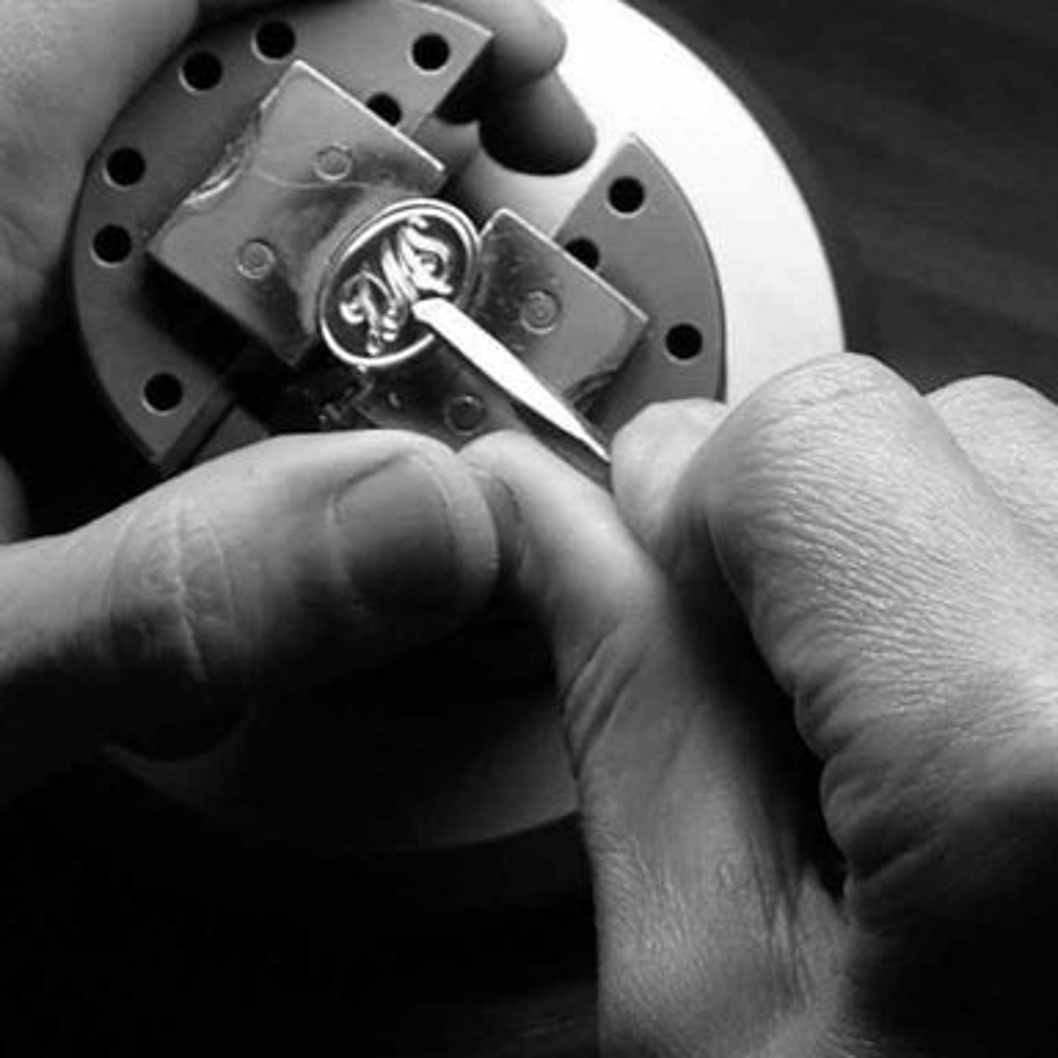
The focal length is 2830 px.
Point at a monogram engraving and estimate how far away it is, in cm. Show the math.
Position in the image: (395, 282)
Opposite edges: (334, 354), (453, 208)
Apparent span = √((453 − 334)² + (354 − 208)²) = 188 px
True span ≈ 2.2 cm
Depth = focal length × true span ÷ apparent span = 2830 × 2.2 ÷ 188 = 33.1 cm
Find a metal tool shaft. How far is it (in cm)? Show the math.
Position in the image: (505, 373)
Opposite edges: (417, 301), (607, 455)
Apparent span = √((607 − 417)² + (455 − 301)²) = 245 px
True span ≈ 2.8 cm
Depth = focal length × true span ÷ apparent span = 2830 × 2.8 ÷ 245 = 32.3 cm
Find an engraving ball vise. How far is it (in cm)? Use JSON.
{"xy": [428, 323], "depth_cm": 32.6}
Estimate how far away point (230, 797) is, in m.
0.354
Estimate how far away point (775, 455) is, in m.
0.282
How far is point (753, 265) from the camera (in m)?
0.381
